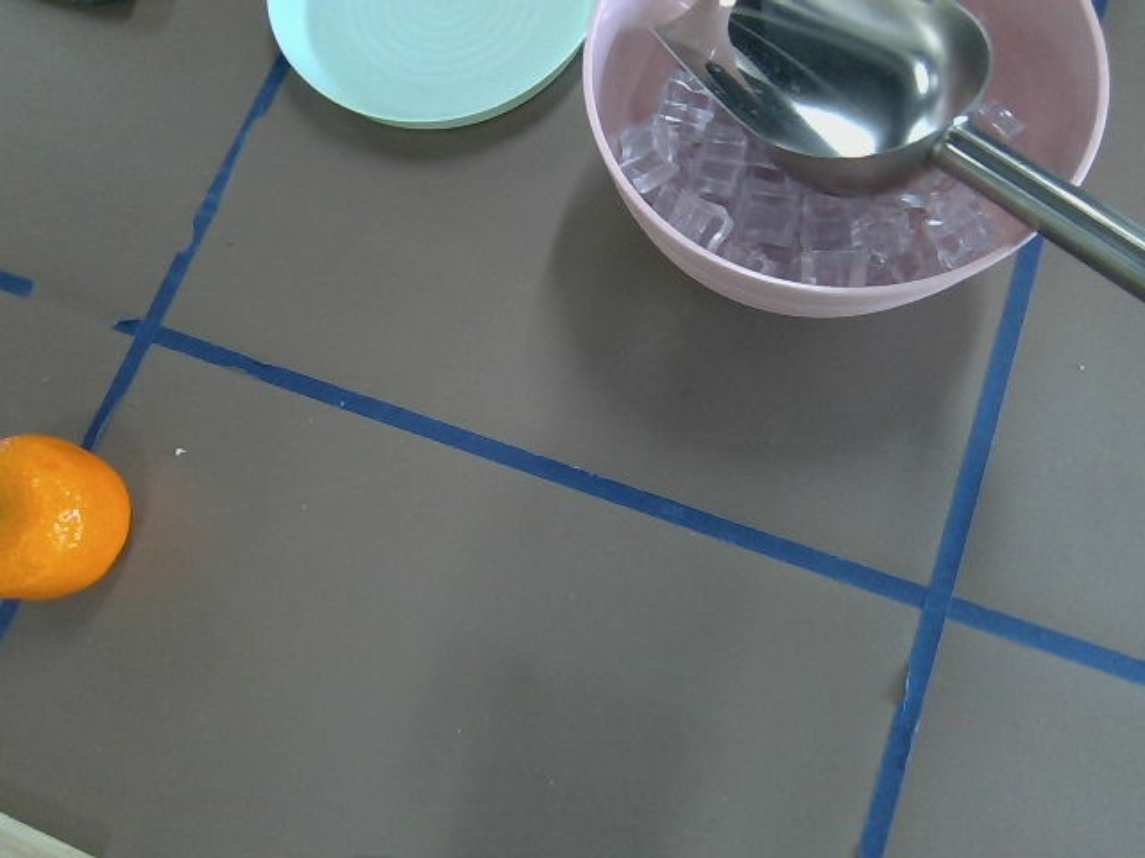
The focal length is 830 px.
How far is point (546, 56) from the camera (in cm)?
43.6
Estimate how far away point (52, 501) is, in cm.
35.2
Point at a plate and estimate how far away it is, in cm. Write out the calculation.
Position in the image: (412, 63)
Endpoints: (292, 64), (564, 64)
Span in pixels = 564 - 292 = 272 px
Physical span ~ 14.6 cm
Distance from the camera = focal length * physical span / span in pixels = 830 * 14.6 / 272 = 44.6 cm
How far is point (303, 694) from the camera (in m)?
0.375
